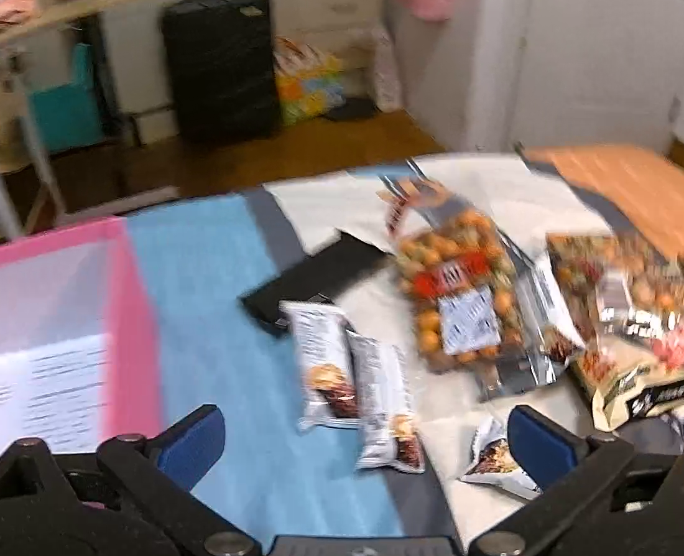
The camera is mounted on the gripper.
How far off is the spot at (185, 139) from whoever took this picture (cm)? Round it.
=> The spot at (185, 139) is at a depth of 144 cm.
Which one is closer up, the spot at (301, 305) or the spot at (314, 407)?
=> Of the spot at (301, 305) and the spot at (314, 407), the shallower in depth is the spot at (314, 407).
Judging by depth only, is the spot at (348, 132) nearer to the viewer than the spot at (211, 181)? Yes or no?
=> no
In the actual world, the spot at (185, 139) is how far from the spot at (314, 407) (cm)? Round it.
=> The vector from the spot at (185, 139) to the spot at (314, 407) has a length of 137 cm.
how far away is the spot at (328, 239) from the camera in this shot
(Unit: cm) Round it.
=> The estimated depth of the spot at (328, 239) from the camera is 43 cm.
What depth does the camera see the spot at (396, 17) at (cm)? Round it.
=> Looking through the camera, the spot at (396, 17) is about 152 cm away.
